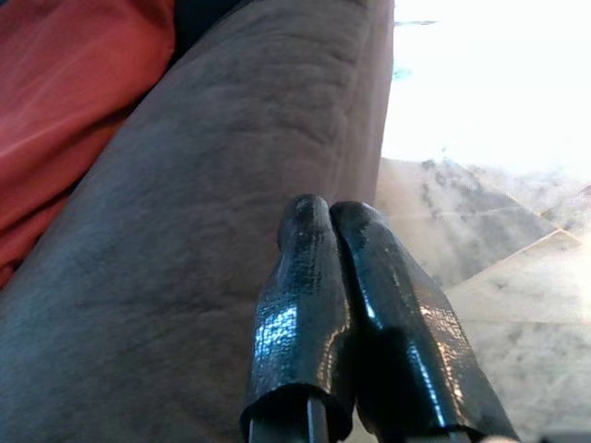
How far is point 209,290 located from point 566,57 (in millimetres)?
1260

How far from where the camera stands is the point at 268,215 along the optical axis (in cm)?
20.4

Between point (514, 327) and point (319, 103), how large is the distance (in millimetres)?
568

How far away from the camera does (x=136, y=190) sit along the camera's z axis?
22.7 cm

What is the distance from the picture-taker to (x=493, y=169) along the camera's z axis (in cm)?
85.2

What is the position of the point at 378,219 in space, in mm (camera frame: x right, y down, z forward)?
(18, 1, 78)

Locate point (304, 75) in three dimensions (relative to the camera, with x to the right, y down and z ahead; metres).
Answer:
(0.008, -0.114, 0.298)

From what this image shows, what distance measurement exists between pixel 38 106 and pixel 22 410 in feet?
0.971

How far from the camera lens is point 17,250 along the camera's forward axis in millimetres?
255

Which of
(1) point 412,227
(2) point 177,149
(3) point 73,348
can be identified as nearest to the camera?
(3) point 73,348

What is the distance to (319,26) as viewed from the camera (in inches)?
13.93

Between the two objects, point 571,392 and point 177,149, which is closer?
point 177,149

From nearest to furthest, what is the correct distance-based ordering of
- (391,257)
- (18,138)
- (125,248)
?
1. (391,257)
2. (125,248)
3. (18,138)

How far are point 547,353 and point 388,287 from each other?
2.271 feet

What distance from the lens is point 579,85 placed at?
0.949 meters

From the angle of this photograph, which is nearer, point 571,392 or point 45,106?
point 45,106

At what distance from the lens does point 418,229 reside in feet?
2.628

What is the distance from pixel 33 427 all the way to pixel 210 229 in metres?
0.106

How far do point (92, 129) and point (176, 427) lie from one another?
28.8 centimetres

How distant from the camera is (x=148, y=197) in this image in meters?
0.219

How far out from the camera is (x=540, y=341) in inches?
23.86

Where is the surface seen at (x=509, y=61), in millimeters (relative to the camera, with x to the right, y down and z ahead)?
(632, -456, 1085)
